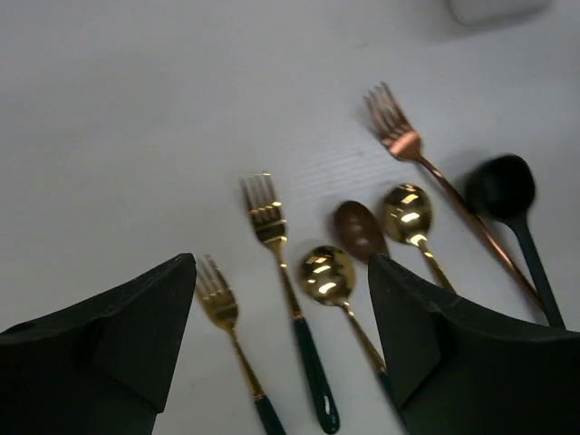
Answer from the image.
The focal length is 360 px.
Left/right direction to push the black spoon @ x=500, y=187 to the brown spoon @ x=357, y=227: left.
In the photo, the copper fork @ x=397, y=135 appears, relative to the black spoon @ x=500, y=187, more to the left.
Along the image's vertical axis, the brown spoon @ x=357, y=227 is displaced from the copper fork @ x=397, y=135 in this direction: down.
